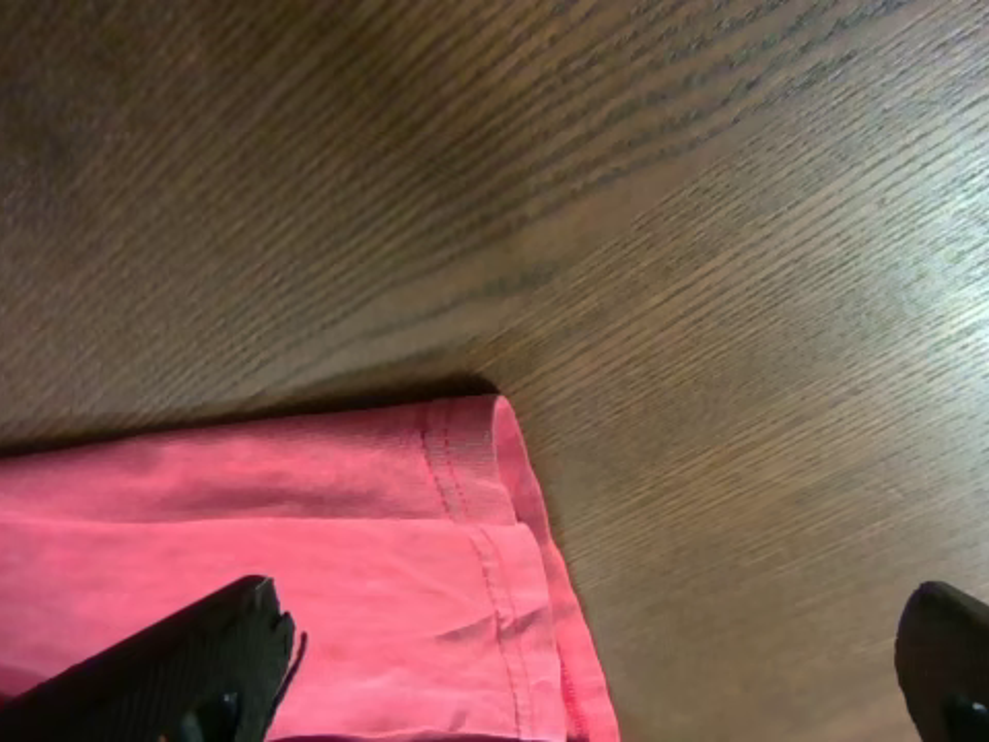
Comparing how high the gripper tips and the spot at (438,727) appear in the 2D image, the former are higher.
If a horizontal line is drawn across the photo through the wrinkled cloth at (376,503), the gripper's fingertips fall below it.
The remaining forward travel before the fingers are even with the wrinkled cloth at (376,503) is 90 mm.
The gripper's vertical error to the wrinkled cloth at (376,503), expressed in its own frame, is 46 mm down.
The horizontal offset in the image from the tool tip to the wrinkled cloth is 64 mm to the left.
